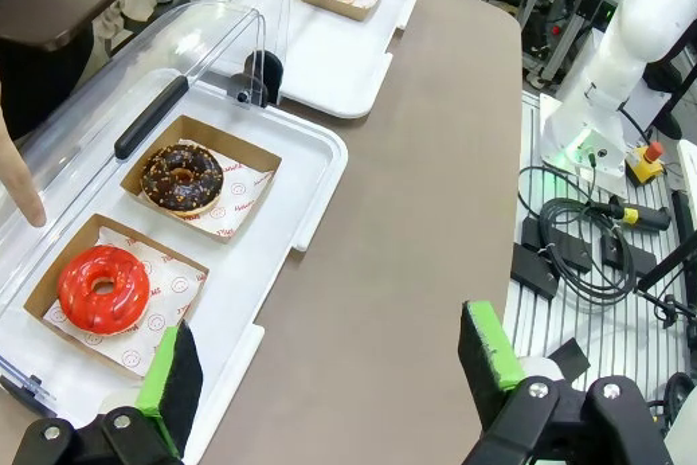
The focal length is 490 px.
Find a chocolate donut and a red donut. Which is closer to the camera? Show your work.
Chocolate donut: pixel (181, 175), depth ≈ 53.8 cm
Red donut: pixel (110, 312), depth ≈ 42.0 cm
Depths: 42.0 < 53.8
Closer: red donut
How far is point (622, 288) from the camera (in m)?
0.703
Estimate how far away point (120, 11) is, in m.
1.564
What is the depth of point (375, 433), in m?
0.421
